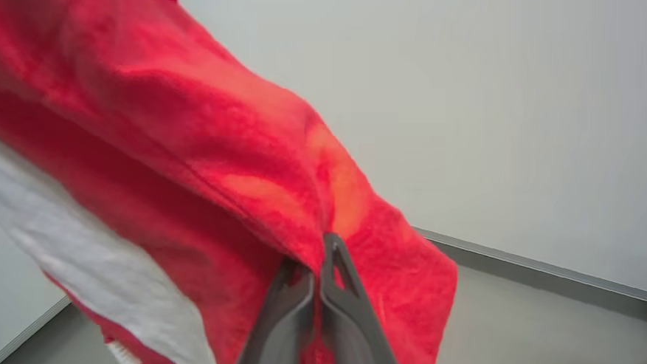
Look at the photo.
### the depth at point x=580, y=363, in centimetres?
~53.0 centimeters

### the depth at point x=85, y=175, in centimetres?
~9.7 centimeters

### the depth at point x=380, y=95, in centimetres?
~56.1 centimeters

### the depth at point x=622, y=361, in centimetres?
~53.1 centimeters

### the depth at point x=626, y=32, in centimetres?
~40.8 centimeters

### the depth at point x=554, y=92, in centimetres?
~46.6 centimeters

